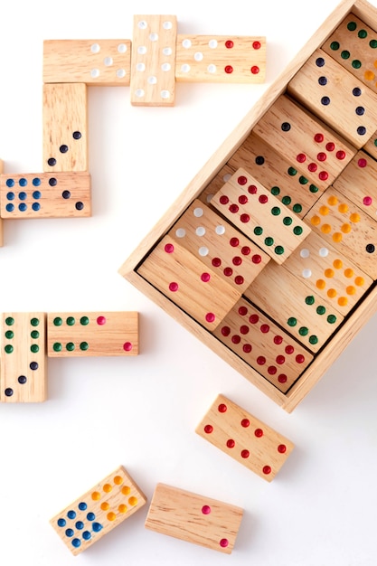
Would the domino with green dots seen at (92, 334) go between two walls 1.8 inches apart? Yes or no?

Yes

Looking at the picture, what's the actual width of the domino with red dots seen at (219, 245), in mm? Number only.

24

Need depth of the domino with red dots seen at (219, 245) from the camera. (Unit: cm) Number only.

51.2

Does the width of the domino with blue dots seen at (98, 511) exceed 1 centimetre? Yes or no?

Yes

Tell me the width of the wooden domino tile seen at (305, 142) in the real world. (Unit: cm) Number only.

2.6

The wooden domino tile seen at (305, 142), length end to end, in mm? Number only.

48

